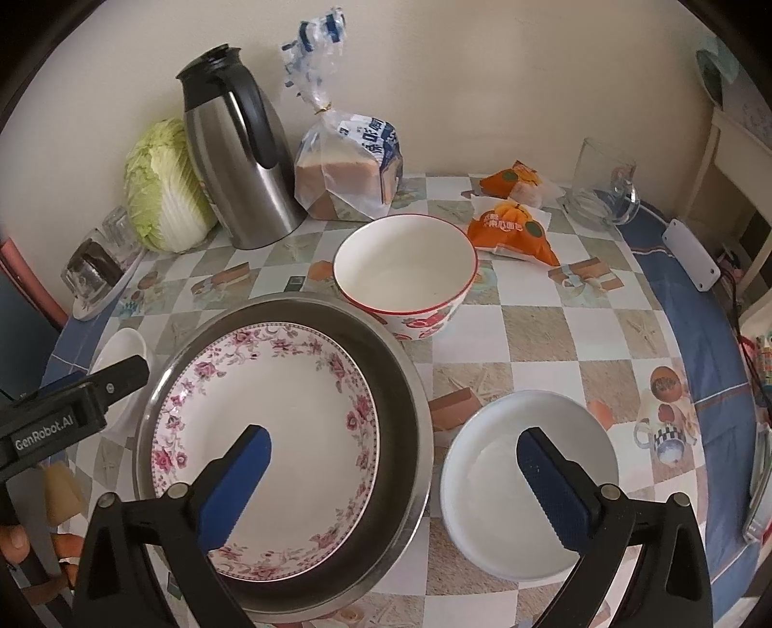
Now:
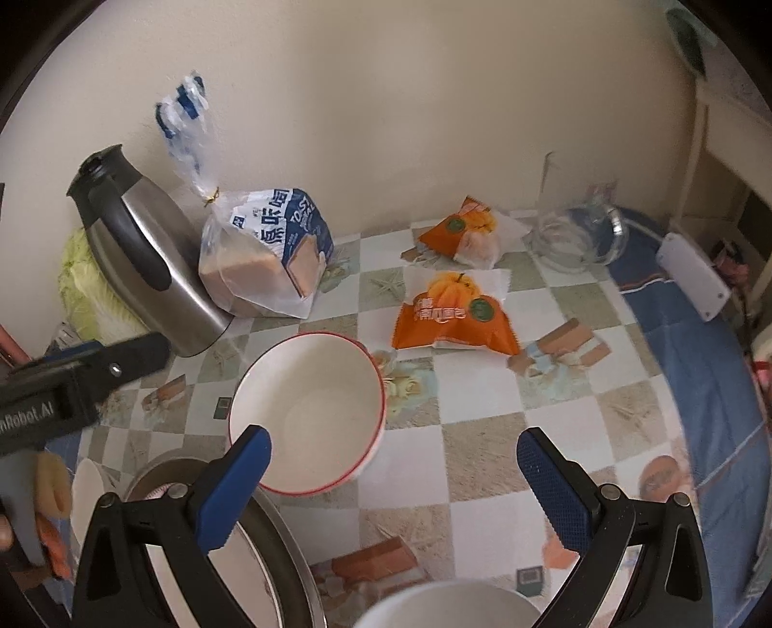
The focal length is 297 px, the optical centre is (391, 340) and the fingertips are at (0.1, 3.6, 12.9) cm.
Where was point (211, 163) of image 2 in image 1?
[330, 81]
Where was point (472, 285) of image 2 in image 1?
[526, 212]
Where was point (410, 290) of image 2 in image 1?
[478, 209]
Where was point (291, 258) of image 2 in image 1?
[385, 168]
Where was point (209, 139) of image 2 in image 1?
[341, 61]
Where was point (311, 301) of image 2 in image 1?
[388, 211]
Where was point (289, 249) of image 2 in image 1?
[386, 160]
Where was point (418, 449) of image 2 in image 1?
[483, 320]
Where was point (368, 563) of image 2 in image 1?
[441, 413]
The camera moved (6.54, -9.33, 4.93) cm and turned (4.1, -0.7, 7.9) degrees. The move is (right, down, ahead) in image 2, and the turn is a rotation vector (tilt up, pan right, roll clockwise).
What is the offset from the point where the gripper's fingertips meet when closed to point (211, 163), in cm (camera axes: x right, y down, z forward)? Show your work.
In image 1: (330, 81)
Lens distortion: too large to triangulate
Depth by eye ≈ 19.7 cm
Right of the camera ≈ -16.4 cm
Down from the camera ≈ -16.1 cm
Offset = (right, down, depth) - fingertips = (-16.4, -16.1, 19.7) - (0.1, 3.6, 12.9) = (-16.5, -19.7, 6.8) cm
Between the fingers? no
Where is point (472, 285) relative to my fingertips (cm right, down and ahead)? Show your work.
In image 1: (526, 212)
Lens distortion: too large to triangulate
Depth by eye ≈ 23.9 cm
Right of the camera ≈ 6.8 cm
Down from the camera ≈ -4.6 cm
Offset = (right, down, depth) - fingertips = (6.8, -4.6, 23.9) - (0.1, 3.6, 12.9) = (6.7, -8.2, 11.0) cm
Between the fingers? no
